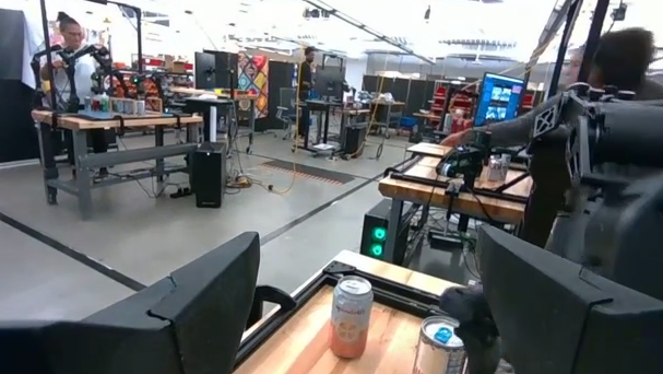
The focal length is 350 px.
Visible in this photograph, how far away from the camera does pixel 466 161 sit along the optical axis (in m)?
1.74

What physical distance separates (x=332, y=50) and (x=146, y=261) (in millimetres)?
4825

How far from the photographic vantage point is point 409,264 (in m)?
2.72

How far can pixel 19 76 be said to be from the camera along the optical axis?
142.74 inches

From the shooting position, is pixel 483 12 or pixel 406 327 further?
pixel 483 12

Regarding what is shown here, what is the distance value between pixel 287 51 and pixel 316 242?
4217mm

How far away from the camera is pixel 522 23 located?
526.7 cm

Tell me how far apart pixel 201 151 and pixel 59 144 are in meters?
1.52

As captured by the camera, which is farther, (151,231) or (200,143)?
(200,143)

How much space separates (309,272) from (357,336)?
6.756 ft

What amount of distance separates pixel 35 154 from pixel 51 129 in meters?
1.05

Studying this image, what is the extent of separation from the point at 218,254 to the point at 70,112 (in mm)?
3825

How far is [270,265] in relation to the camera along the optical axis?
264.1cm

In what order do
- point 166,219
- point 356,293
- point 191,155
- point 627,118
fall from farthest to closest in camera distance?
point 191,155 → point 166,219 → point 356,293 → point 627,118

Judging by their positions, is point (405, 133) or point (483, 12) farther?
point (405, 133)

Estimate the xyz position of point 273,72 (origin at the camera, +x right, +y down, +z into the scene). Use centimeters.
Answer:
(-104.0, -204.7, 632.6)

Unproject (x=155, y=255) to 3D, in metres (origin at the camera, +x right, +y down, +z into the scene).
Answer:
(-1.300, 0.505, 2.587)

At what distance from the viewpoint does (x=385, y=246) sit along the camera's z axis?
2234 mm

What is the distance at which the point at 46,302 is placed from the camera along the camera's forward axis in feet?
6.39

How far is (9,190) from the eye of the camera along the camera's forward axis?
3457 millimetres

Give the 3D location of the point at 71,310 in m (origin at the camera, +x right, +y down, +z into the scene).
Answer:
(-1.430, 0.676, 1.908)

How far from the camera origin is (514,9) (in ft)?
17.13

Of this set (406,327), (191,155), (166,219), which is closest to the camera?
(406,327)
